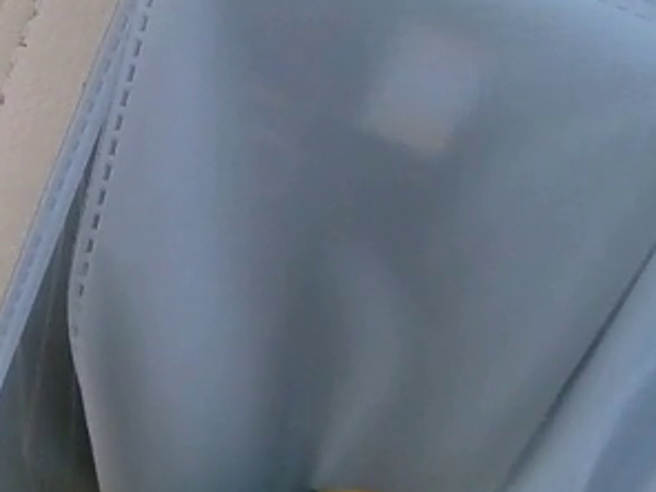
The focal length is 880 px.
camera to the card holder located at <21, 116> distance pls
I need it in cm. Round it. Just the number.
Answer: 9
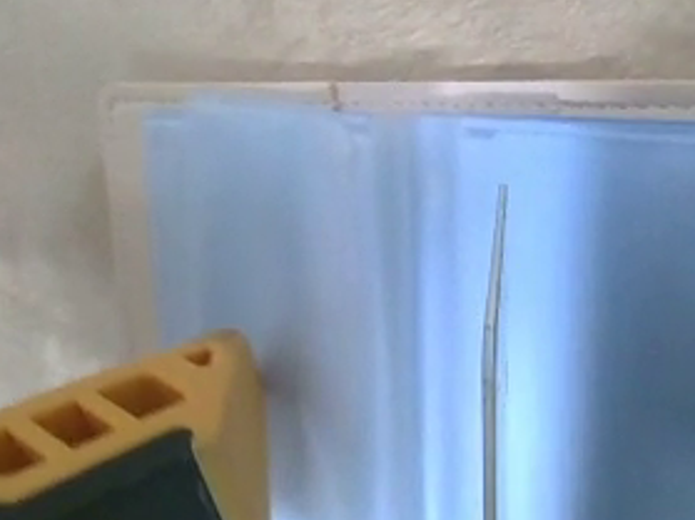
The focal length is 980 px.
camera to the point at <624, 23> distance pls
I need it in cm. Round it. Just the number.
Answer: 12
